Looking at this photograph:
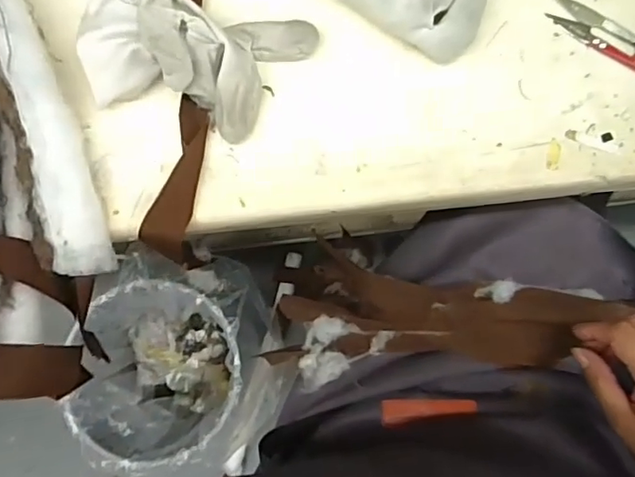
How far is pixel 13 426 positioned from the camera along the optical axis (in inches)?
47.23

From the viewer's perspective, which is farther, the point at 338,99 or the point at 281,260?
the point at 281,260

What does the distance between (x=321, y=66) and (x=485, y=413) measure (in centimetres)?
26.7

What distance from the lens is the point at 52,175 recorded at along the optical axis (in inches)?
13.43

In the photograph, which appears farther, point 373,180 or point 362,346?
point 362,346

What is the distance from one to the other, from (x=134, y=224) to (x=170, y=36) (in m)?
0.121

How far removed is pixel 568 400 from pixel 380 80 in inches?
11.83

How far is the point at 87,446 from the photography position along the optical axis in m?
0.842

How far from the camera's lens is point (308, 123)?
14.06 inches

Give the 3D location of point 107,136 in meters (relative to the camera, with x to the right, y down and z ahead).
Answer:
(-0.137, -0.067, 0.371)

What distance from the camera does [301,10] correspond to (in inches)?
14.45

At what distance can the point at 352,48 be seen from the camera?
1.173 feet

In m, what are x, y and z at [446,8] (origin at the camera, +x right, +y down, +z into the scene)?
(0.079, -0.141, 0.326)

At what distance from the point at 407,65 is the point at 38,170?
0.232m

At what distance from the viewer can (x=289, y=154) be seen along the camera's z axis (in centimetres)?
35.8

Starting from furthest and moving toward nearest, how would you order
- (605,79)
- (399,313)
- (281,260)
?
(281,260) > (399,313) > (605,79)

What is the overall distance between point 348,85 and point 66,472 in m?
1.130

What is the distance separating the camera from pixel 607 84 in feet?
1.101

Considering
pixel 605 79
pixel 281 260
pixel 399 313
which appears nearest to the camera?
pixel 605 79

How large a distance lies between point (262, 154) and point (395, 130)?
8.7 cm

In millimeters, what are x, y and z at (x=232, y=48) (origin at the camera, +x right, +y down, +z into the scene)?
(-51, -116, 337)

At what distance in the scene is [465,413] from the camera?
1.287 feet
